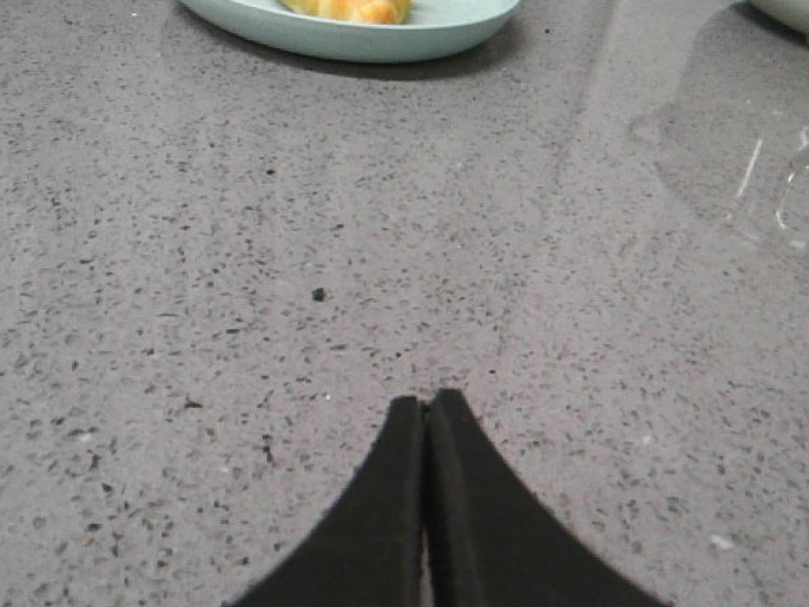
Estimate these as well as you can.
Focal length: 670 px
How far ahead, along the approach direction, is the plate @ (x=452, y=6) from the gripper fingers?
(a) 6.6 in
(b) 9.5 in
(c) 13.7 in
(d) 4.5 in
c
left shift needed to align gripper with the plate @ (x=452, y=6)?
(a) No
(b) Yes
a
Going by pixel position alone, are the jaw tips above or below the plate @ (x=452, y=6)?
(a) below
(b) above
a
